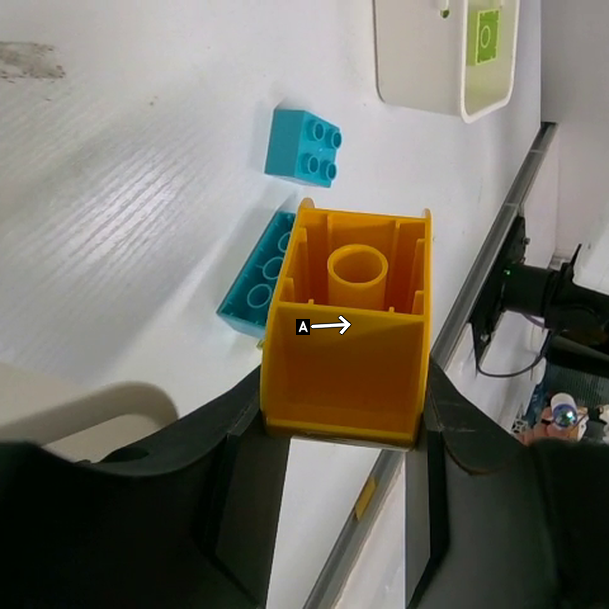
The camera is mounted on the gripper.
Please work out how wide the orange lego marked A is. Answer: 0.033 meters
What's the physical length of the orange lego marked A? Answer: 0.054 meters
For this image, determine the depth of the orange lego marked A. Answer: 0.102 meters
